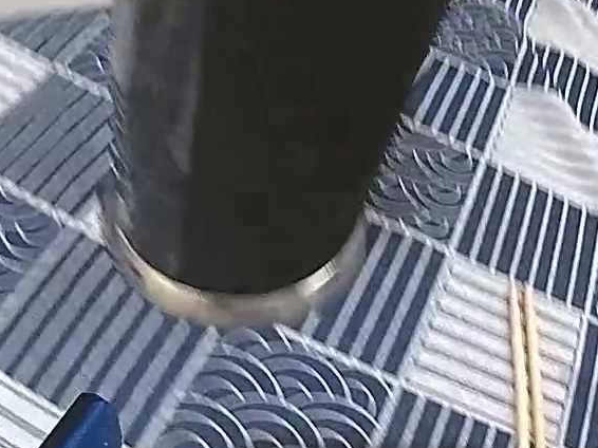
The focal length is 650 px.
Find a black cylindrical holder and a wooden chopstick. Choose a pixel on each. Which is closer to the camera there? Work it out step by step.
Black cylindrical holder: at (266, 64), depth ≈ 16.2 cm
Wooden chopstick: at (530, 322), depth ≈ 28.9 cm
Compare the depths: 16.2 < 28.9
Closer to the camera: black cylindrical holder
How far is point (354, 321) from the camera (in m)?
0.27
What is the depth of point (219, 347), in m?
0.24
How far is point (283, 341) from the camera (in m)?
0.25
